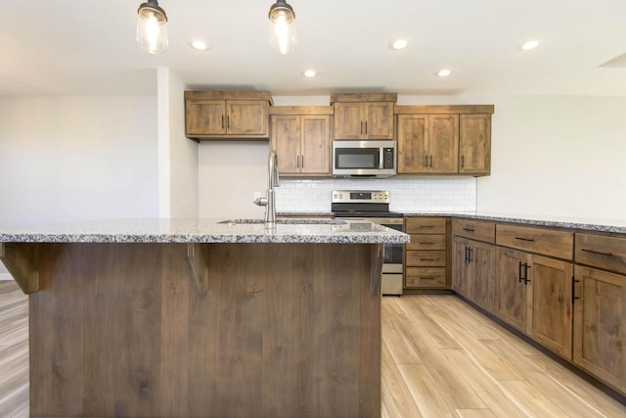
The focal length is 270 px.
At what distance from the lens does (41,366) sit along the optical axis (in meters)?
1.26

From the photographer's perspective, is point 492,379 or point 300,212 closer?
point 492,379

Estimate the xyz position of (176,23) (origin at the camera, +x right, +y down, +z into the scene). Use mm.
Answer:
(-1062, -1446, 2113)

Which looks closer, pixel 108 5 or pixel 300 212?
pixel 108 5

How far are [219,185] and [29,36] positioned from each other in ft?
7.02

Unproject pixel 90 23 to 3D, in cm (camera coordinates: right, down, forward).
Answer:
(-175, -145, 214)

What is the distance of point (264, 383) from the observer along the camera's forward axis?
1.26m

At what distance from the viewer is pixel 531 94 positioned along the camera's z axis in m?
3.54

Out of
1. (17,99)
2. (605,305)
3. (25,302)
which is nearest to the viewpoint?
(605,305)

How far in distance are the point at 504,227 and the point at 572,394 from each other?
3.90 ft

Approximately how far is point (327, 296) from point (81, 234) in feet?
3.29

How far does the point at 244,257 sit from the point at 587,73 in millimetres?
4111

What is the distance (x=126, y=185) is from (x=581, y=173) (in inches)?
238

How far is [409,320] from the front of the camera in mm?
2453

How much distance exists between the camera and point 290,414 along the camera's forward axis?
1249 mm

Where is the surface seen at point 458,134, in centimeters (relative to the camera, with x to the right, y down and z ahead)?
(179, -91, 334)

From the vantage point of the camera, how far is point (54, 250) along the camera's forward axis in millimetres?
1254

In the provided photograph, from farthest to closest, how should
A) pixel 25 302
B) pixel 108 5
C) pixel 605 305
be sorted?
pixel 25 302, pixel 108 5, pixel 605 305

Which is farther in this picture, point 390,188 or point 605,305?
point 390,188

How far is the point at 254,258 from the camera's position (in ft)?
4.09

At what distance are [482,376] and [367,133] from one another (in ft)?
8.48

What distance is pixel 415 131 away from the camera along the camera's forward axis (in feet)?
10.9

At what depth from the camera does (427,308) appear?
2746 mm
